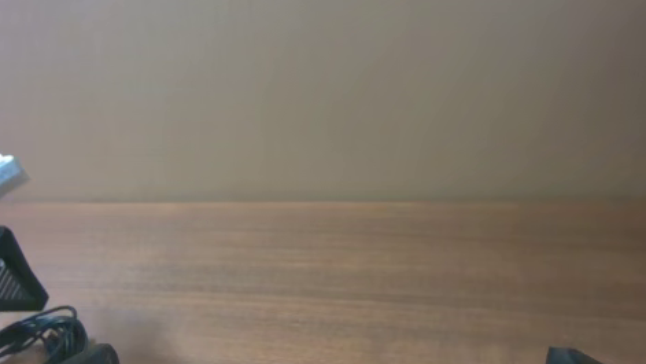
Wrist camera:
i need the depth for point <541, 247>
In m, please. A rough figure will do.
0.48 m.
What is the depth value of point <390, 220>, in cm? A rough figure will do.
57 cm.
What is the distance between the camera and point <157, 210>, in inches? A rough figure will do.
27 in.
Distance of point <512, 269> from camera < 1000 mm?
Yep.
